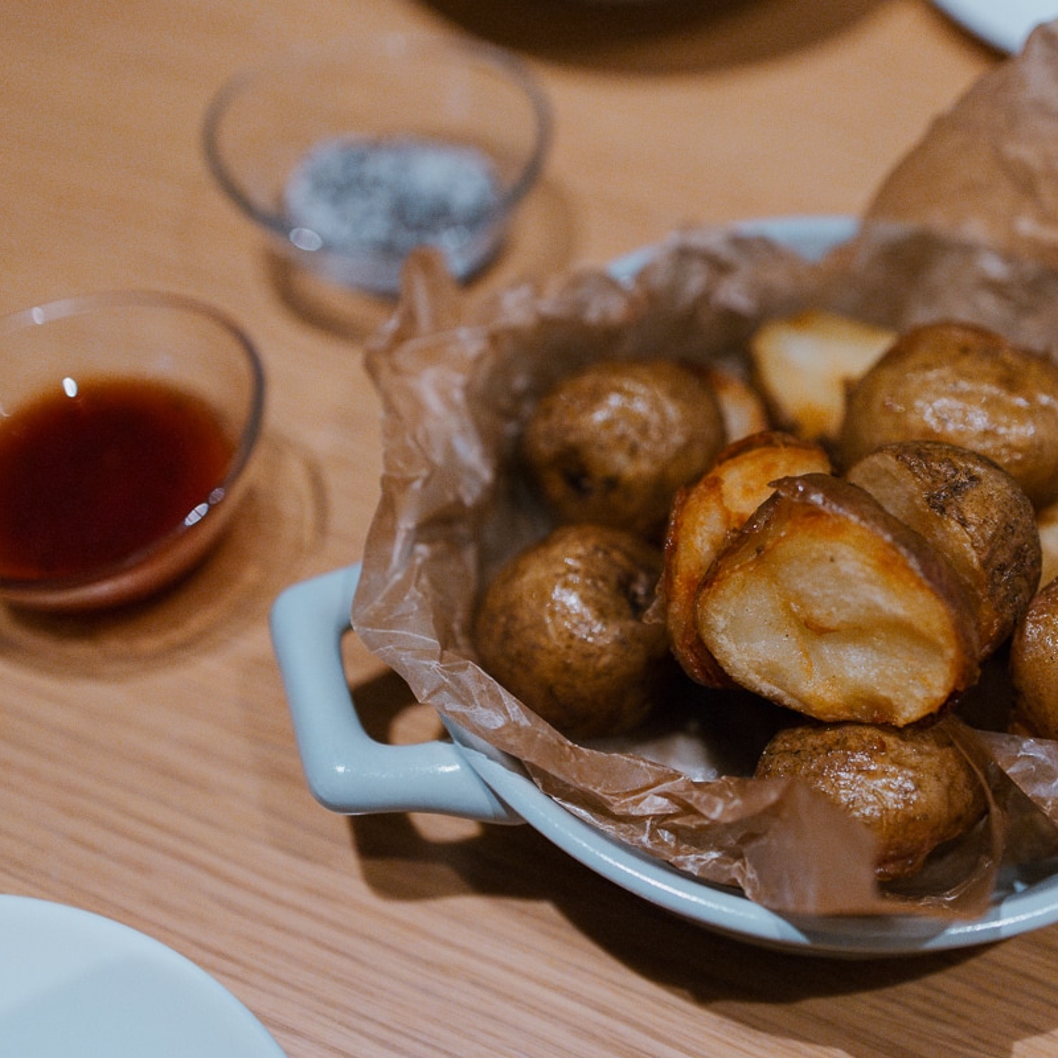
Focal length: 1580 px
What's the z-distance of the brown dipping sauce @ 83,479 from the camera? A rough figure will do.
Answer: 33 cm.
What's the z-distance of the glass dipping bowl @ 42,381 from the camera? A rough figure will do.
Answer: 35 cm.
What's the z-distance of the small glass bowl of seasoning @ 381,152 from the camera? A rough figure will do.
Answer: 41 cm.
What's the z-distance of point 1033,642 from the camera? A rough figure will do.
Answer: 26 cm.
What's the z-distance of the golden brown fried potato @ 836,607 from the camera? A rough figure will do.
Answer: 25 cm.
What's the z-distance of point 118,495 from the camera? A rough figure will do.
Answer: 33 cm.
